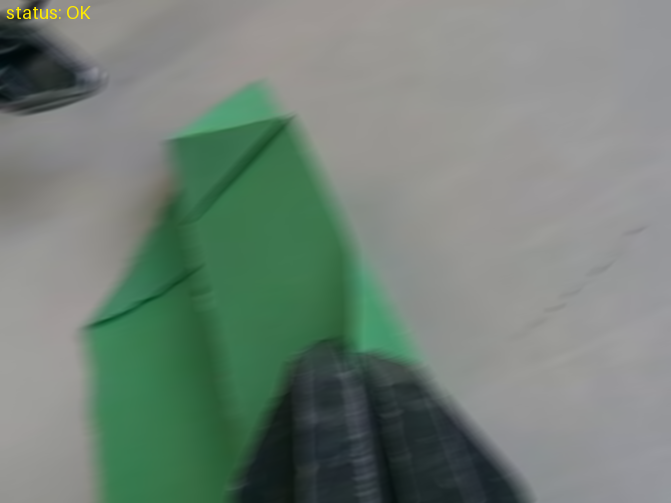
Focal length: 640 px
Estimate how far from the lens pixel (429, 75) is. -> 0.166 m
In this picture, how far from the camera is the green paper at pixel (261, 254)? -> 0.136 m
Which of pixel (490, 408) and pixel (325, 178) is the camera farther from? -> pixel (325, 178)
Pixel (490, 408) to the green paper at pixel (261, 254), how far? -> 0.058 m
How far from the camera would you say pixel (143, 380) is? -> 0.146 m
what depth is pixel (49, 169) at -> 0.210 m
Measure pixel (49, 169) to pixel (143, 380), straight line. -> 0.100 m
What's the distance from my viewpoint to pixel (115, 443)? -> 0.136 m
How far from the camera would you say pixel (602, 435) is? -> 0.096 m
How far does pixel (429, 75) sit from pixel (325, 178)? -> 0.041 m
